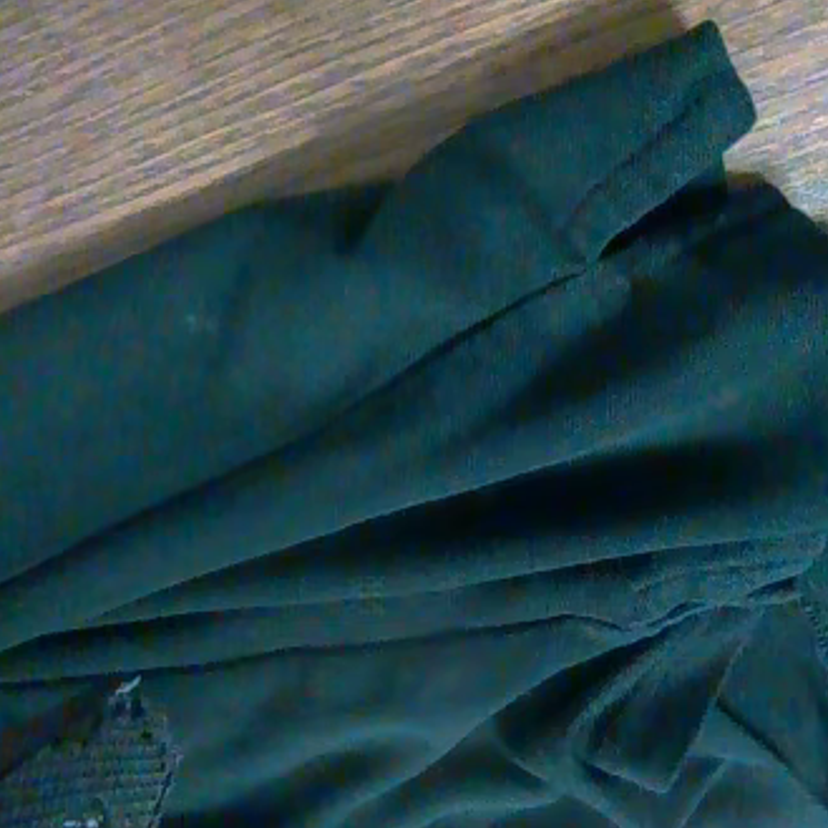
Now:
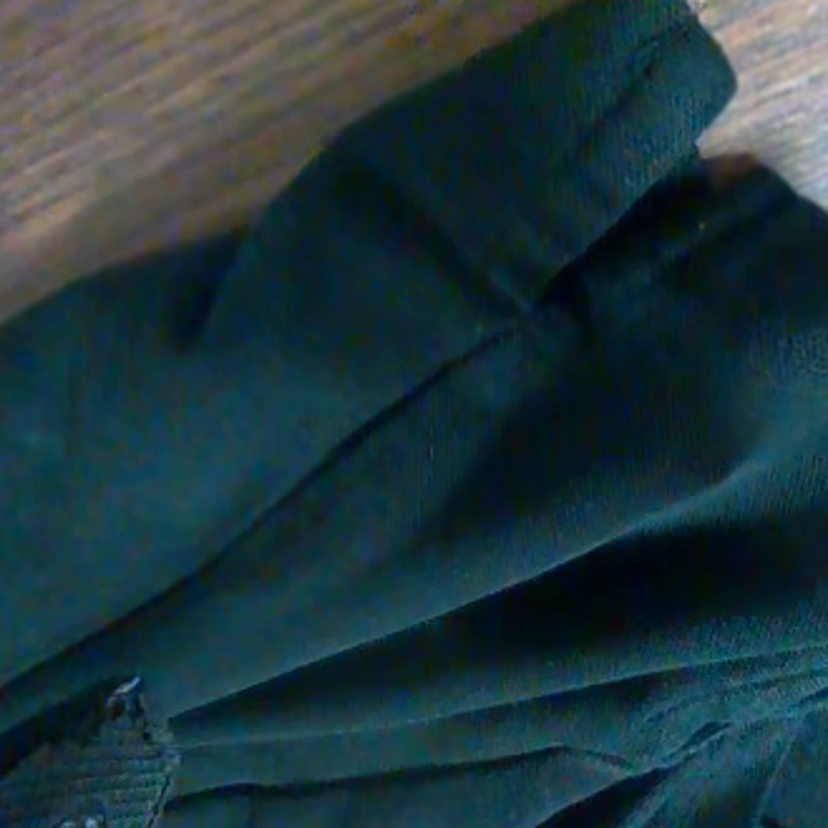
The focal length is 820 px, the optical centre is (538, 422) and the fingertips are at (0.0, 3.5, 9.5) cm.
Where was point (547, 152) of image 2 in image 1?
[622, 148]
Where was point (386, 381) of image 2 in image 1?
[480, 303]
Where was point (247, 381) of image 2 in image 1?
[378, 292]
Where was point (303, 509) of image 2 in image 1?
[400, 393]
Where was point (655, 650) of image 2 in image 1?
[652, 532]
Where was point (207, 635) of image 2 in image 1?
[306, 484]
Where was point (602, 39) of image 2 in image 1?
[670, 74]
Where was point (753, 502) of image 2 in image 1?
[737, 419]
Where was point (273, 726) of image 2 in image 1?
[333, 585]
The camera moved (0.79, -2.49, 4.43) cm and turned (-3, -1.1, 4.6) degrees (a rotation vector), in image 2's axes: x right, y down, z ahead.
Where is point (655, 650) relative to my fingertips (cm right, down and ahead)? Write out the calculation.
Match in image 1: (652, 532)
Lens distortion: small
Without the rotation = (652, 532) rotated by (3, 1.1, -4.6) degrees = (674, 479)
Disparity in y = 479 − 650 = -171 px
Pixels from centre = 479 − 422 = 57 px
Depth = (focal length × move down − pixels from centre × move ahead) / disparity = (820 × (-2.49) − 57 × 4.43) / (-171) = (-2041.8 − 252.51) / (-171) = -2294.31 / (-171) = 13.4 cm
Right of the camera = (x − centre x) × depth / focal length = (655 − 538) × 13.4 / 820 = 1.9 cm
Down from the camera = (y − centre y) × depth / focal length = (650 − 422) × 13.4 / 820 = 3.7 cm
Offset = (right, down, depth) − fingertips = (1.9, 3.7, 13.4) − (0.0, 3.5, 9.5) = (1.9, 0.2, 3.9) cm
Between the fingers? no
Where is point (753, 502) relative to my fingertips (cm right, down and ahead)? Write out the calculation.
Match in image 1: (737, 419)
Lens distortion: small
Without the rotation = (737, 419) rotated by (3, 1.1, -4.6) degrees = (752, 359)
Disparity in y = 359 − 502 = -143 px
Pixels from centre = 359 − 422 = -63 px
Depth = (focal length × move down − pixels from centre × move ahead) / disparity = (820 × (-2.49) − (-63) × 4.43) / (-143) = (-2041.8 − (-279.09)) / (-143) = -1762.71 / (-143) = 12.3 cm
Right of the camera = (x − centre x) × depth / focal length = (753 − 538) × 12.3 / 820 = 3.2 cm
Down from the camera = (y − centre y) × depth / focal length = (502 − 422) × 12.3 / 820 = 1.2 cm
Offset = (right, down, depth) − fingertips = (3.2, 1.2, 12.3) − (0.0, 3.5, 9.5) = (3.2, -2.3, 2.8) cm
Between the fingers? no
